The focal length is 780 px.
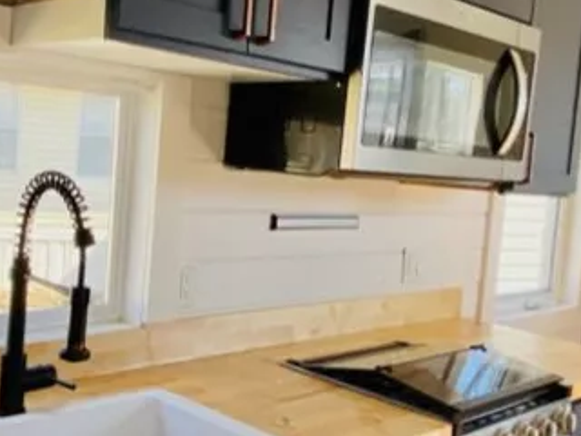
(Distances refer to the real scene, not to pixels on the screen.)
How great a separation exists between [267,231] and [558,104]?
1.05 metres

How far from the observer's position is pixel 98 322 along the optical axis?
1966mm

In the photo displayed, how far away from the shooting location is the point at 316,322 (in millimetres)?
2341

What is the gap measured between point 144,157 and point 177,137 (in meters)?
0.09

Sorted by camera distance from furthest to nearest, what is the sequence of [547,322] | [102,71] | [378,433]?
[547,322] → [102,71] → [378,433]

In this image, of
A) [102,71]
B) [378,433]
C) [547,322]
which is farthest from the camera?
[547,322]

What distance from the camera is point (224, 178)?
6.78 feet

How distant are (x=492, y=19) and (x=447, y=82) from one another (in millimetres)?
246

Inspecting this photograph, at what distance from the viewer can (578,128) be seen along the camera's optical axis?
2.55 m

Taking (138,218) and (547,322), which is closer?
(138,218)

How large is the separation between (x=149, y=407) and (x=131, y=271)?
0.39m

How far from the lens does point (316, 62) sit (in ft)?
5.59

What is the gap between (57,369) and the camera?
6.05 ft

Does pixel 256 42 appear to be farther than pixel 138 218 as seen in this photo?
No

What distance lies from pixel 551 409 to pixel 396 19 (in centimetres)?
104

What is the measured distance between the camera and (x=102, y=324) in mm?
1953

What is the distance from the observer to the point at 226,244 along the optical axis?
6.86 feet

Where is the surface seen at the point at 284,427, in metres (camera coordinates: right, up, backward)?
(-0.01, -0.42, -1.58)

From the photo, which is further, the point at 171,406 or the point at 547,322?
the point at 547,322

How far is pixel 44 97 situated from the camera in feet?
6.15

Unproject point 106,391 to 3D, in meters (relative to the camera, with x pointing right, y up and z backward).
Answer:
(-0.39, -0.38, -1.76)

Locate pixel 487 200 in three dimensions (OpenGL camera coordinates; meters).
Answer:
(0.75, 0.07, -2.88)

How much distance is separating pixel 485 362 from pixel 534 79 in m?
0.84
